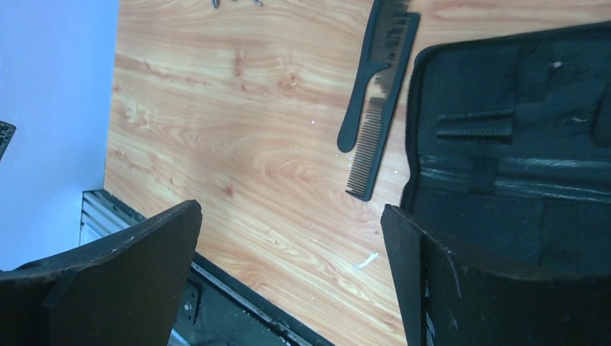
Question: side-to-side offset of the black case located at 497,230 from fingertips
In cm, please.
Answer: 15.7 cm right

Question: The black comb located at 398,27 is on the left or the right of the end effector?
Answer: right

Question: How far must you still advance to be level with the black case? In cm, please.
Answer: 3.6 cm

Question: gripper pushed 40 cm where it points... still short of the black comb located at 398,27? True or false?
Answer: false

